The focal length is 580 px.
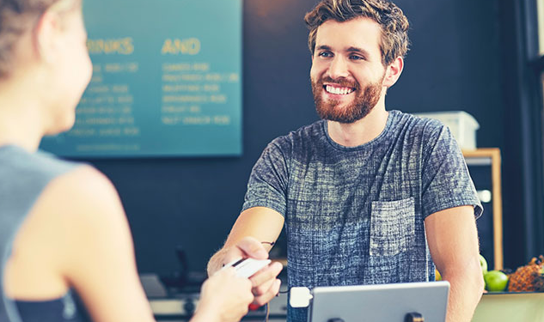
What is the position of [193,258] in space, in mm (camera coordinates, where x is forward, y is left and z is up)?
(3057, 410, -514)

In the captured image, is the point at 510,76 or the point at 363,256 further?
the point at 510,76

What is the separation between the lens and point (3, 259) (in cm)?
59

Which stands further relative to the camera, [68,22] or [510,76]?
[510,76]

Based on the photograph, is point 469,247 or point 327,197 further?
point 327,197

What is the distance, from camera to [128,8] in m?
3.17

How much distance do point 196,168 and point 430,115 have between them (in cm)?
125

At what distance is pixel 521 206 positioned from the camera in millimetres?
2762

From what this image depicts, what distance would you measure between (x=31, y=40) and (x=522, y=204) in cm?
257

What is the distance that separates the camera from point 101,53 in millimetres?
3170

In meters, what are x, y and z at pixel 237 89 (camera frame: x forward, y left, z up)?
(3.09, 0.18, 0.38)

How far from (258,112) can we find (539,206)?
1469mm

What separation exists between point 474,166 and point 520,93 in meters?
0.45

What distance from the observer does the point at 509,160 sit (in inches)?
113

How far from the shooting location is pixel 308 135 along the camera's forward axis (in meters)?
1.73

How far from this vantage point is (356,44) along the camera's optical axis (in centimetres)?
163

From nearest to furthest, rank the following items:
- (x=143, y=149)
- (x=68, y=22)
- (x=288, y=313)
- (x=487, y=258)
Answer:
(x=68, y=22)
(x=288, y=313)
(x=487, y=258)
(x=143, y=149)

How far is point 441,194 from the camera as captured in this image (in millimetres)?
1421

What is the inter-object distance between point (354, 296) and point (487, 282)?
2.08 ft

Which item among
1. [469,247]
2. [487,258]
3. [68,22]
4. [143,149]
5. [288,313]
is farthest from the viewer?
[143,149]

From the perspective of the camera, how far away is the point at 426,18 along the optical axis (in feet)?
10.1

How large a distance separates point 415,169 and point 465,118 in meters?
1.19

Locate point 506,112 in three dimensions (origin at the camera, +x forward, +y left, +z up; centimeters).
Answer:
(295, -119, 24)
